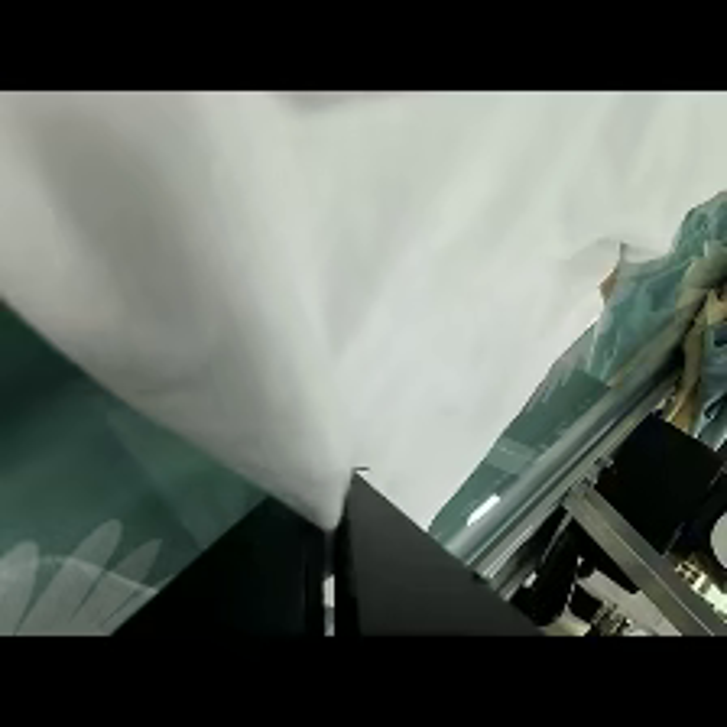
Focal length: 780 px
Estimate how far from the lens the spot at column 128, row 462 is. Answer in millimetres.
157
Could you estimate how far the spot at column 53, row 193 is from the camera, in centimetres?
10.9
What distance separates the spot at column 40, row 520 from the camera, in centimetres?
14.7
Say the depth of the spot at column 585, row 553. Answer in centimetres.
65.6
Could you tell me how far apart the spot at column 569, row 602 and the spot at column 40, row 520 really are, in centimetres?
65.3
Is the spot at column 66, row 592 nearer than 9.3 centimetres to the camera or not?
no
